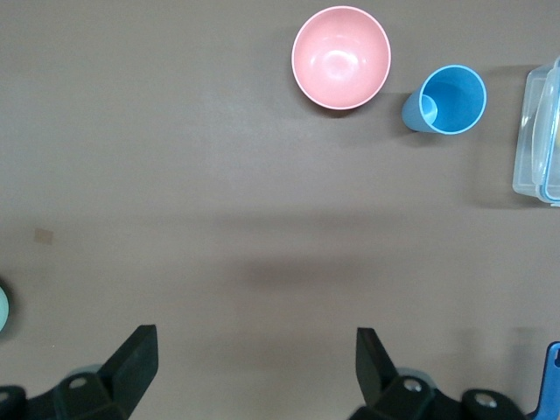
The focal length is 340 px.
<question>The pink bowl @ 341,52 doesn't move. Which way, right or left, does the blue cup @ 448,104 need to travel in the image to reach it?</question>
<answer>left</answer>
<question>Quick check: is the pink bowl @ 341,52 less than 6 cm wide? Answer yes or no.</question>
<answer>no</answer>
